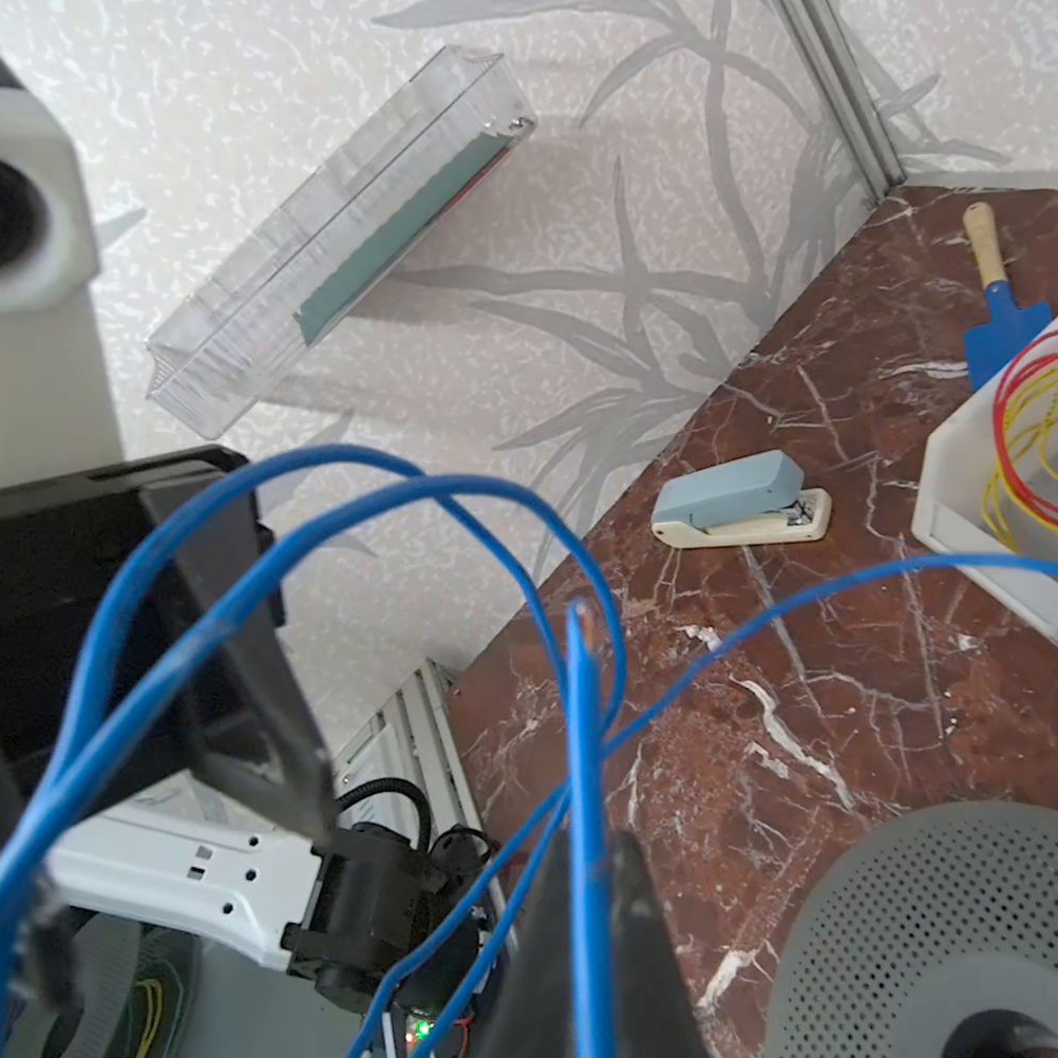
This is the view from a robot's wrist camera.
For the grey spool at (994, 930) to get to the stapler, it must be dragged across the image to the left.
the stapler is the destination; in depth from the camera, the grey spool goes farther
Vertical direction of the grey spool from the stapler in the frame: down
